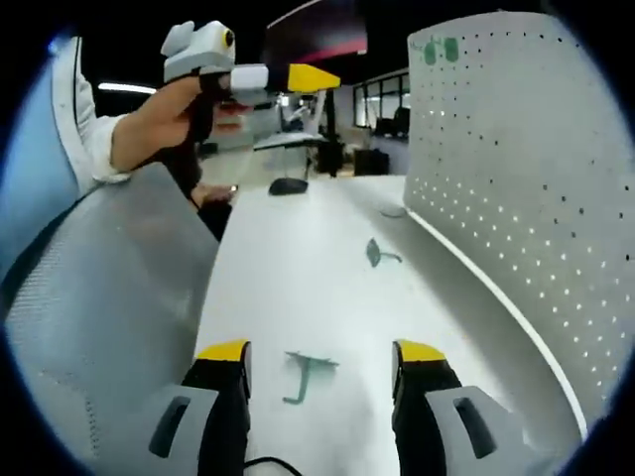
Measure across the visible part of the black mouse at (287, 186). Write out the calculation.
Real size ≈ 9.0 cm
Edges: (270, 186), (307, 186)
Size in pixels = 307 − 270 = 37 px
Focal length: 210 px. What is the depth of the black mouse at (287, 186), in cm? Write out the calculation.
Distance = focal length × real size ÷ size in pixels = 210 × 9.0 ÷ 37 = 51.1 cm
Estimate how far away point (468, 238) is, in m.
0.246
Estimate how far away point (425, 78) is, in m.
0.231
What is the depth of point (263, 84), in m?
0.140
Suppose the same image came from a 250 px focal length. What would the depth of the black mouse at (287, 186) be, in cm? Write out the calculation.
Distance = focal length × real size ÷ size in pixels = 250 × 9.0 ÷ 37 = 60.8 cm
